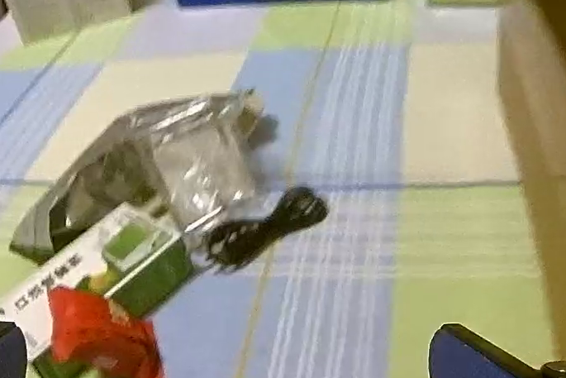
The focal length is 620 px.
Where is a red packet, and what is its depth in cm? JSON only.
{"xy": [107, 341], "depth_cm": 29.4}
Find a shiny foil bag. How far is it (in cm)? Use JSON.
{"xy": [148, 155], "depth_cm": 39.4}
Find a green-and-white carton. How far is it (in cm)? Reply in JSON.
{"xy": [107, 287], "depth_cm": 33.6}
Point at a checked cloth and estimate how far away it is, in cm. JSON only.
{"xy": [313, 312], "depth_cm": 33.3}
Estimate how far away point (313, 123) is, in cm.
45.7
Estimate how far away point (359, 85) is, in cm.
48.0
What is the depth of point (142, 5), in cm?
68.2
